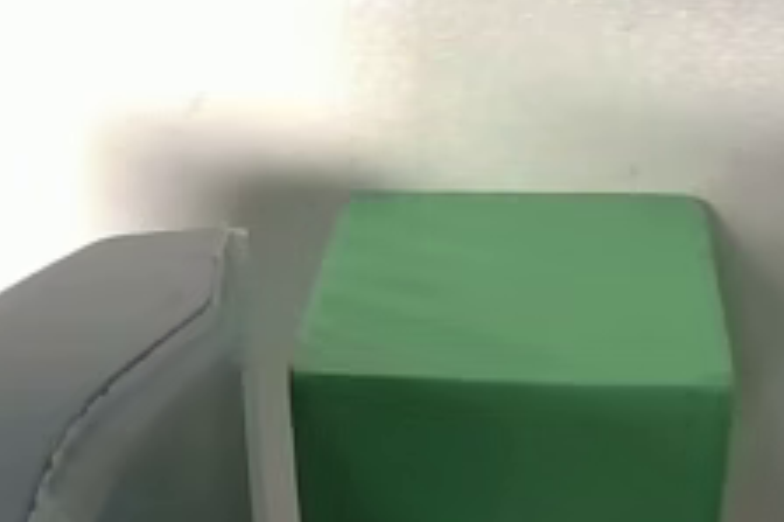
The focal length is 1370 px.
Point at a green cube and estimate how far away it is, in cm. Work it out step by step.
Position in the image: (516, 450)
Endpoints: (294, 450), (728, 456)
Size in pixels = sqrt((728 - 294)**2 + (456 - 450)**2) = 434 px
Real size ~ 4.0 cm
Depth = focal length * real size / size in pixels = 1370 * 4.0 / 434 = 12.6 cm
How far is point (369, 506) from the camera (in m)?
0.133
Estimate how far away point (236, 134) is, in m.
0.160
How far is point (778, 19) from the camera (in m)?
0.140
